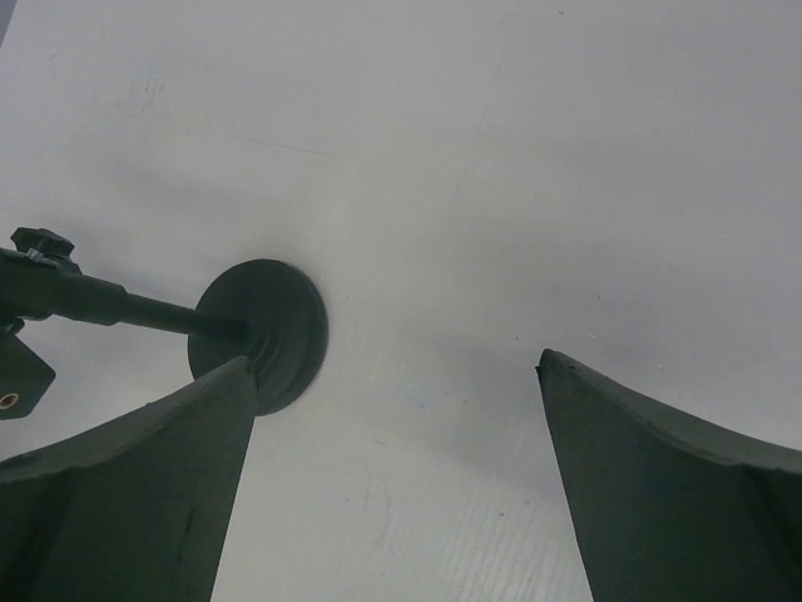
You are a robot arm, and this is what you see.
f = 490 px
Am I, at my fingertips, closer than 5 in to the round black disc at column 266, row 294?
No
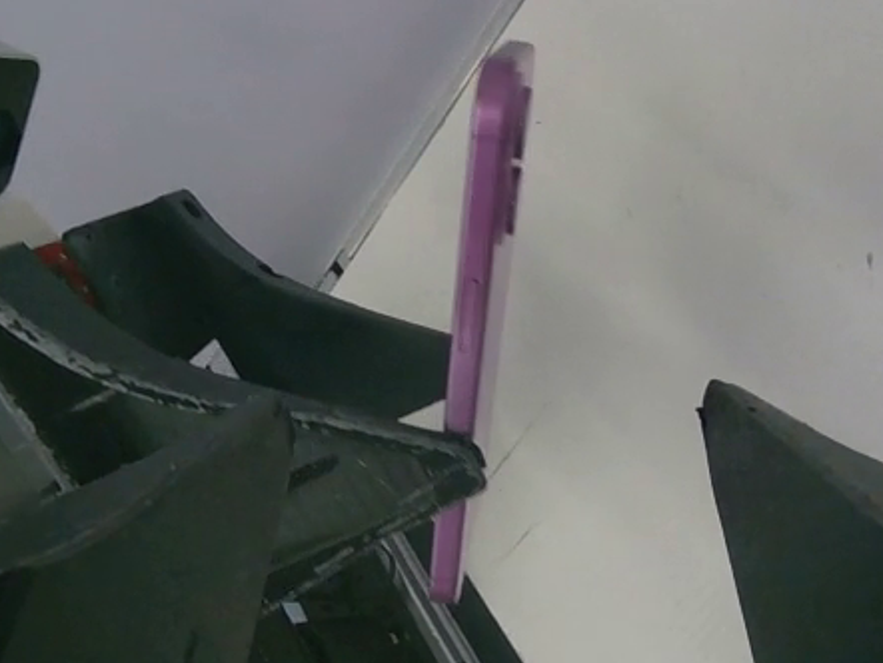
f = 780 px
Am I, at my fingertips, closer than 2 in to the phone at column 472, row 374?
Yes
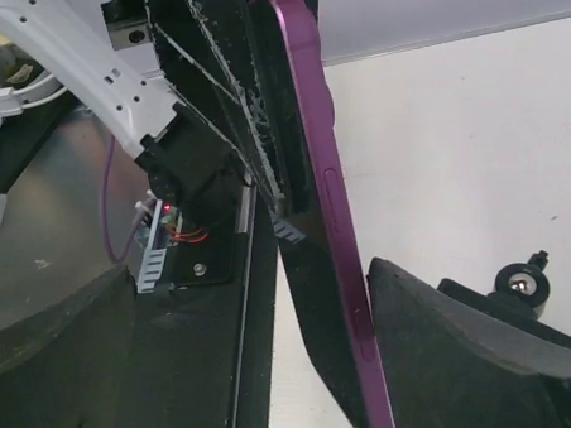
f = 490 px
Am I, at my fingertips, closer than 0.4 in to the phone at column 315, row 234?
No
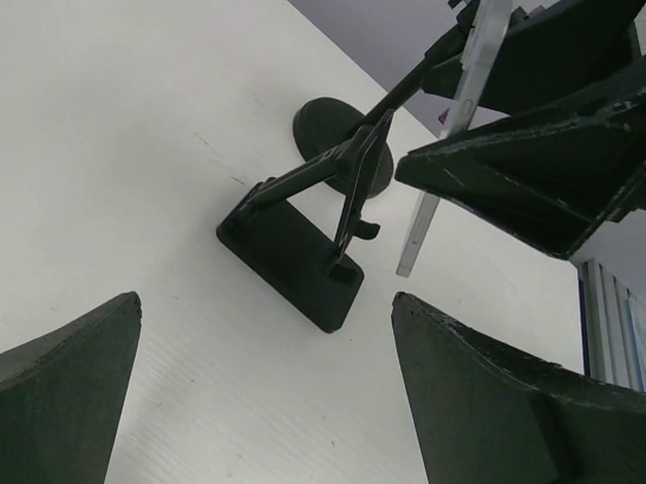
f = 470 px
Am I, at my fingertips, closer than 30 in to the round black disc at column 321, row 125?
Yes
